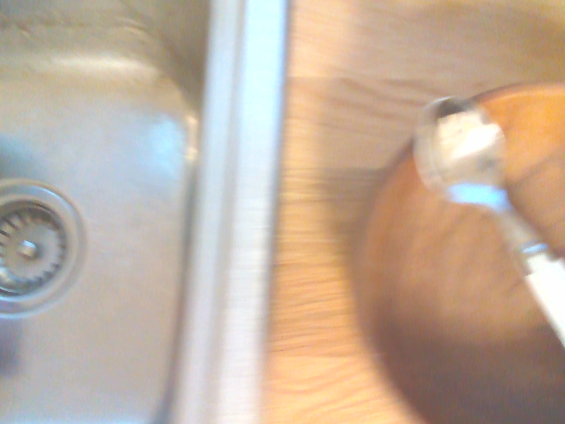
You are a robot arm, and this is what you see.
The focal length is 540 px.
Of the spot at (311, 34) and the spot at (140, 368), the lower depth value goes to the spot at (311, 34).
In camera coordinates, the spot at (1, 366) has a depth of 45.9 centimeters.
The camera depth at the spot at (30, 91) is 48.9 centimeters.
Measured point to point, the spot at (1, 366) and the spot at (311, 34) are 37.6 centimeters apart.
The distance separating the spot at (30, 91) and the spot at (452, 128) is roughly 40.0 centimeters.
In this photo, of the spot at (452, 128) and the spot at (164, 341), the one closer to the camera is the spot at (452, 128).
Relative to the camera, the spot at (19, 54) sits at a depth of 48.9 centimeters.
